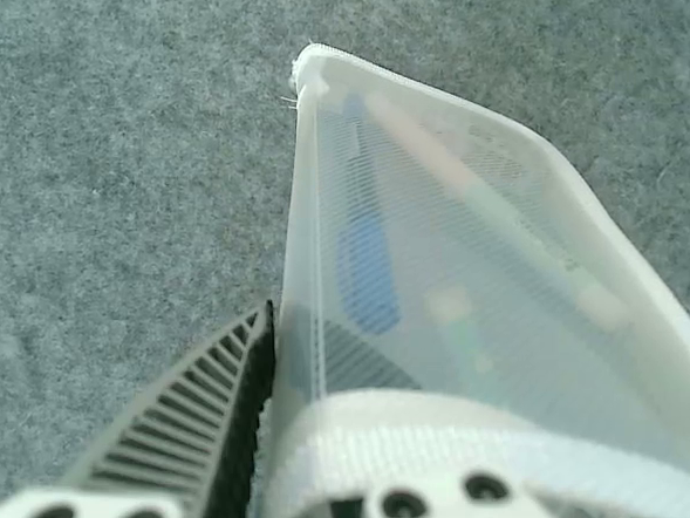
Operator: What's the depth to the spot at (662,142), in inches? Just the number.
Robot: 10.3
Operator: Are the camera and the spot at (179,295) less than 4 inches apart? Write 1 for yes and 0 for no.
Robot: 0
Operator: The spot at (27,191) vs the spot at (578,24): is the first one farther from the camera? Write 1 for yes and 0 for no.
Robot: 0
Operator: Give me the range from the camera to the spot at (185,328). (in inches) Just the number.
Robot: 9.0
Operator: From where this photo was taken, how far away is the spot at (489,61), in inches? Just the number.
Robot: 9.9
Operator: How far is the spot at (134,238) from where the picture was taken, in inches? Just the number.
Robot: 8.9
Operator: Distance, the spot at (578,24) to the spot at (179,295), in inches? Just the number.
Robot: 8.8
